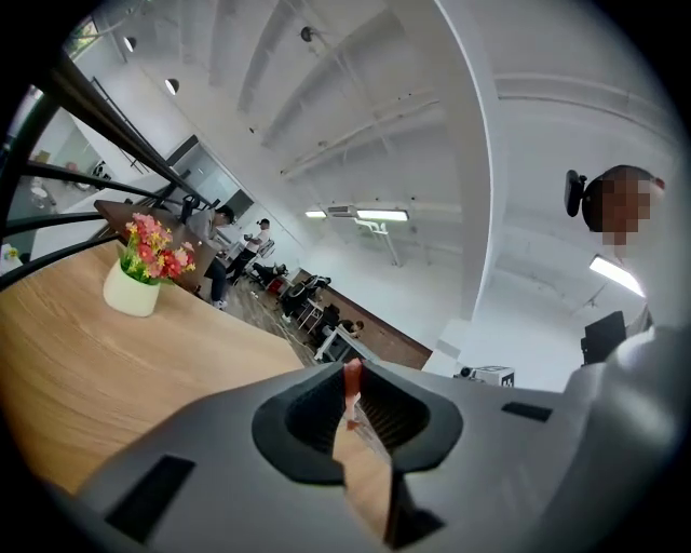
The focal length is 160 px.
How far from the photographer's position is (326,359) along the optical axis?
326.9cm

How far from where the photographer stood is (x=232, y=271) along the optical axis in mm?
3161

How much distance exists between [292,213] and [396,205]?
165.91 inches

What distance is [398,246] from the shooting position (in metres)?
3.948

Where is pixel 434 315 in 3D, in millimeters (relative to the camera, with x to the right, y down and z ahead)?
(1676, 685, 2906)

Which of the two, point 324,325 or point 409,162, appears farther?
point 324,325

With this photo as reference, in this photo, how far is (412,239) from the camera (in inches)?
133.53

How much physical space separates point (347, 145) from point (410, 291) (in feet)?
10.499

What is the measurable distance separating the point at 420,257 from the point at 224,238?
420.5 centimetres

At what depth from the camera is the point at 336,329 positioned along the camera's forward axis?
3025 mm

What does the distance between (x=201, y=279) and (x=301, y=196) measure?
5769 millimetres

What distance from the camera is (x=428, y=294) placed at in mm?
3195

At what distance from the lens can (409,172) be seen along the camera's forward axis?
2.346 meters

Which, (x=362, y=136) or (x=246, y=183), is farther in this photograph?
(x=246, y=183)

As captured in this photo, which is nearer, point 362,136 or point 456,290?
point 362,136

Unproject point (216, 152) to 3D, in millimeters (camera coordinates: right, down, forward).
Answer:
(-4158, -4055, 3532)

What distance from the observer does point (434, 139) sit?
1.666 metres
